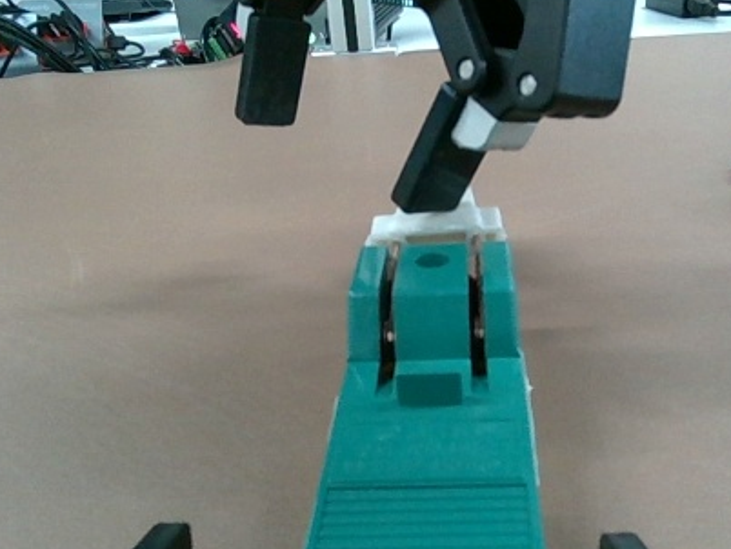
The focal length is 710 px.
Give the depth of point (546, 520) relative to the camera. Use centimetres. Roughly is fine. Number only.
16
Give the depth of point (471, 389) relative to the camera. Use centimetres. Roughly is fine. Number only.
16
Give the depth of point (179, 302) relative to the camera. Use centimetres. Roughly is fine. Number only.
28
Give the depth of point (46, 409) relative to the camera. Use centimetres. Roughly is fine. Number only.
22
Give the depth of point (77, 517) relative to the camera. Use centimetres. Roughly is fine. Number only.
18
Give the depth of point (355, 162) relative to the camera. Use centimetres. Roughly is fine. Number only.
41
